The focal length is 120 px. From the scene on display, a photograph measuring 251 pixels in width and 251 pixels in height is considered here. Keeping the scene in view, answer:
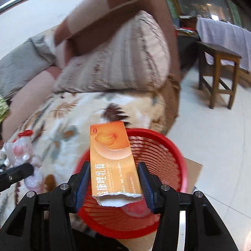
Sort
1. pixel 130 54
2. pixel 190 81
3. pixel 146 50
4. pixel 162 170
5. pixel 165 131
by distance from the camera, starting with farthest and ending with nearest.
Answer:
pixel 190 81, pixel 165 131, pixel 130 54, pixel 146 50, pixel 162 170

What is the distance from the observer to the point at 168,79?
39.5 cm

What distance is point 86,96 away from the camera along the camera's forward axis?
18.57 inches

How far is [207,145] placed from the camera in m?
0.599

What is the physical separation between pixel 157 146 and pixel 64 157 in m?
0.225

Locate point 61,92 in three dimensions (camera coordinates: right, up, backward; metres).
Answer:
(-0.389, 0.210, -0.640)

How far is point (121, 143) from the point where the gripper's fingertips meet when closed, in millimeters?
27

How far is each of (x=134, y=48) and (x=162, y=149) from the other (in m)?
0.298

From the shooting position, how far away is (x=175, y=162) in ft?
0.610

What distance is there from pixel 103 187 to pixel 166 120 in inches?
15.78

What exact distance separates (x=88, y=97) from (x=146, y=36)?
12.61 inches

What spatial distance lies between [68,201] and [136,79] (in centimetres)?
33.2

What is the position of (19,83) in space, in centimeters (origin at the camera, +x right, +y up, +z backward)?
(-79.8, 35.0, -59.1)

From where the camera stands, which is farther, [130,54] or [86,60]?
[86,60]

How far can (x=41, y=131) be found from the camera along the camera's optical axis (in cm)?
39.9

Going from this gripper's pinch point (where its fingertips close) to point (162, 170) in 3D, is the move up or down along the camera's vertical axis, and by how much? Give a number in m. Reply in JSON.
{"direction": "down", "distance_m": 0.042}

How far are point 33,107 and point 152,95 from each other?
781 mm

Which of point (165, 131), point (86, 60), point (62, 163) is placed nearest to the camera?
point (62, 163)

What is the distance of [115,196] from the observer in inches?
3.98

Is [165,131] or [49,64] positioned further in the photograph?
[49,64]

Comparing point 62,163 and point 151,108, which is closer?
point 62,163

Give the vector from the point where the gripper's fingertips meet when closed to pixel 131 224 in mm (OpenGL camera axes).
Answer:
(26, -115, -17)

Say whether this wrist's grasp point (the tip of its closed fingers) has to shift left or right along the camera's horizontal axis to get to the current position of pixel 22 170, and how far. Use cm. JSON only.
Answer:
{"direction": "left", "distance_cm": 11.7}

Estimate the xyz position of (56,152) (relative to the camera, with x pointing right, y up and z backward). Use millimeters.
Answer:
(-193, -73, -285)

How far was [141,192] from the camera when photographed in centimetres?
9.6

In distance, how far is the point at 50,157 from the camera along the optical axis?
275mm

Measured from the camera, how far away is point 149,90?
354 millimetres
